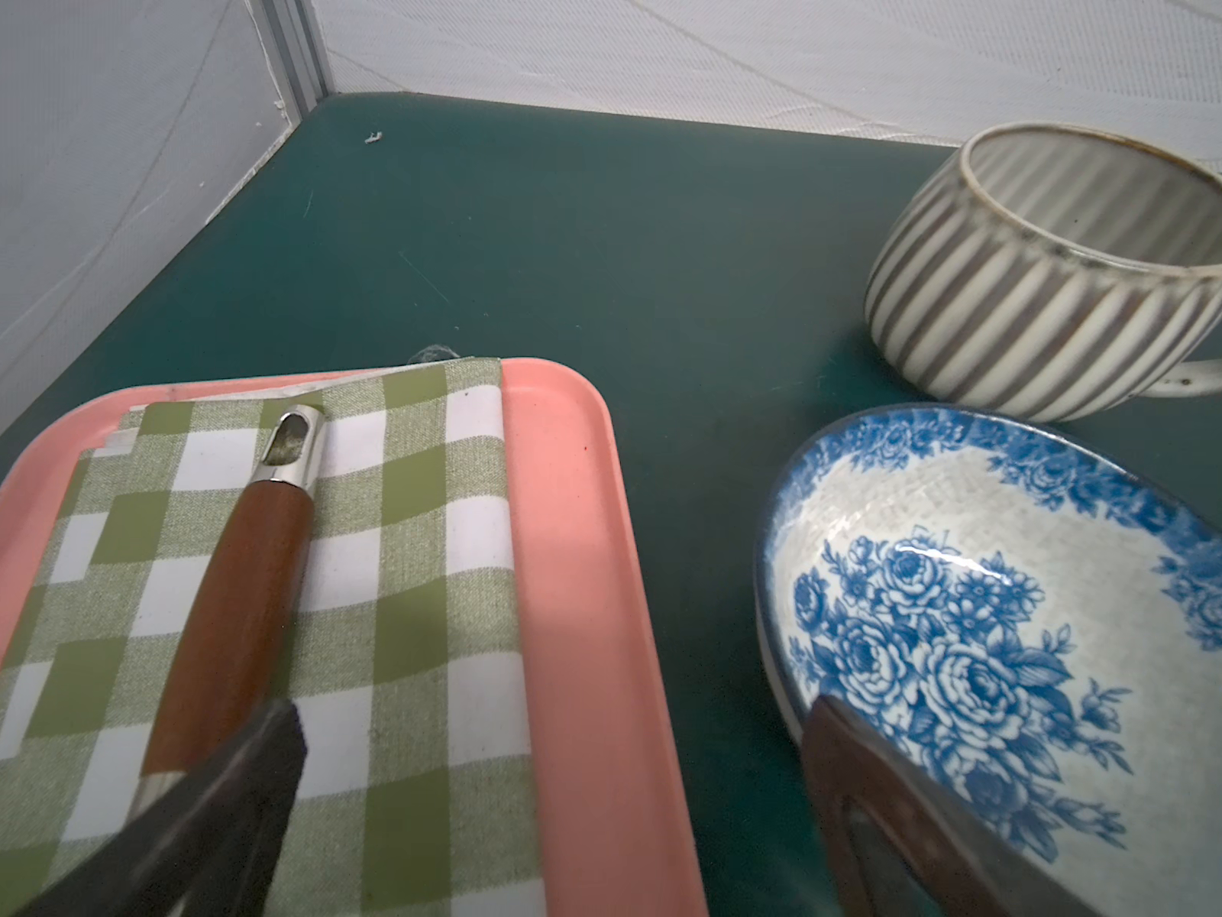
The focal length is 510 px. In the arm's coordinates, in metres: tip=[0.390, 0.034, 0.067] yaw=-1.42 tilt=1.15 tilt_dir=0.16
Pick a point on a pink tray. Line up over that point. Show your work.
Pink tray: pixel (611, 794)
Going straight down, the gripper lands at: (553, 782)
Error right in the picture ≈ 0.016 m
Error up in the picture ≈ -0.002 m
Picture right, in the arm's axes = (cos(yaw), sin(yaw)) = (cos(-1.42), sin(-1.42)) = (0.150, -0.989)
Picture up, in the arm's axes = (-sin(yaw), cos(yaw)) = (0.989, 0.150)
Move = error right · picture right + error up · picture up = 0.016 · (0.150, -0.989) + (-0.002) · (0.989, 0.150) = (0.000, -0.016) m
Target = tip + move = (0.390, 0.034) + (0.000, -0.016) = (0.390, 0.018) m
Length of the move = √(0.000² + (-0.016)²) = 0.016 m
Lined up already (within 0.02 m)? 0.016 < 0.02, so yes
